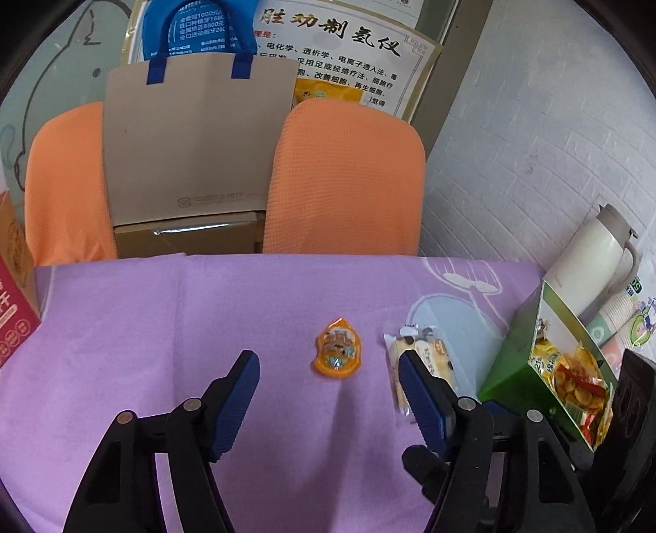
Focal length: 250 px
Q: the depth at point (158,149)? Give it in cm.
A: about 37 cm
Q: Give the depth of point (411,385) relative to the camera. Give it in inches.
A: about 4 in
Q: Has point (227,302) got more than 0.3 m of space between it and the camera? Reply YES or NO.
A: NO
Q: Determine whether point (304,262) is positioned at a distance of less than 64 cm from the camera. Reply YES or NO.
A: YES
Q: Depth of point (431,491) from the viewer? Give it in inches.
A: about 3 in
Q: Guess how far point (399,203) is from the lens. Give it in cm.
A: about 54 cm
